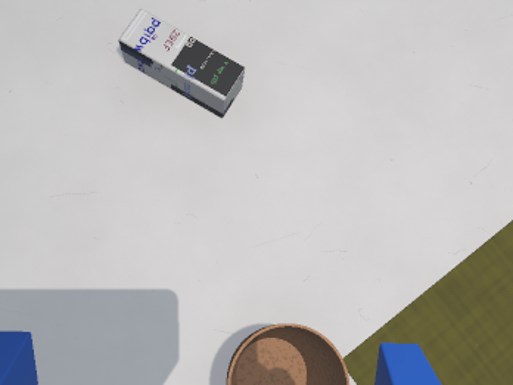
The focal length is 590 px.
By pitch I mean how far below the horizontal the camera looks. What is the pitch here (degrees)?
76°
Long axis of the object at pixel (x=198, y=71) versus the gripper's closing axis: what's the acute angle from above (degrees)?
29°
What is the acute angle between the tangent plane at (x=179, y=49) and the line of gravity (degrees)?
90°
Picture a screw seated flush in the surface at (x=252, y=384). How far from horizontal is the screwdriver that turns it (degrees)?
90°
